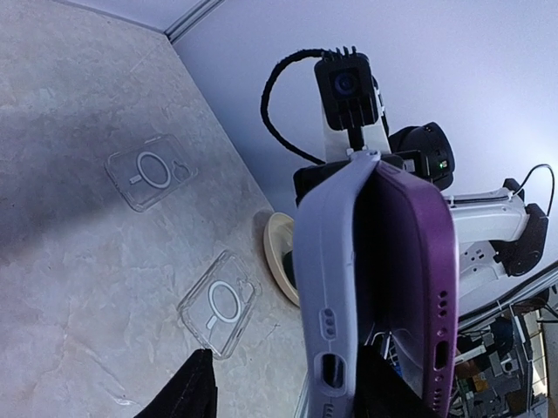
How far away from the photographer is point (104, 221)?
0.878 feet

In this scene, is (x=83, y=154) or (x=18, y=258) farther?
(x=83, y=154)

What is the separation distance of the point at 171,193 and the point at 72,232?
0.534 feet

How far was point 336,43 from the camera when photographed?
23.43 inches

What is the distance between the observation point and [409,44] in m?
0.552

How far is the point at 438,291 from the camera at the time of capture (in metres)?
0.060

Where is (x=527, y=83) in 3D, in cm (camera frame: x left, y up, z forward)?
(-55.4, 28.3, 49.0)

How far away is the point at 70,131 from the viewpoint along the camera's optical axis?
0.271 m

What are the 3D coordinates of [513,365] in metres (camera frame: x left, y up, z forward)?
(-0.672, -0.447, 0.624)

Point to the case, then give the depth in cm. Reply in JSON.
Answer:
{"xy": [336, 288], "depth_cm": 6.0}

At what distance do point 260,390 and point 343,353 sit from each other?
327mm

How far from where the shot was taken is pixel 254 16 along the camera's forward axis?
62.1 centimetres

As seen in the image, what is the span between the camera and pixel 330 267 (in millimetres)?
60

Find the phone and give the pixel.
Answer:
[415, 279]

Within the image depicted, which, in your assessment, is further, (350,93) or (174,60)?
(174,60)

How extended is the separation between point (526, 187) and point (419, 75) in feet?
1.181

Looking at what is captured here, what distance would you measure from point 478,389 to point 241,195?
13.240 feet

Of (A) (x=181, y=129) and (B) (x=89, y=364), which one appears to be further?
(A) (x=181, y=129)

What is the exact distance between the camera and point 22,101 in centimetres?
22.2
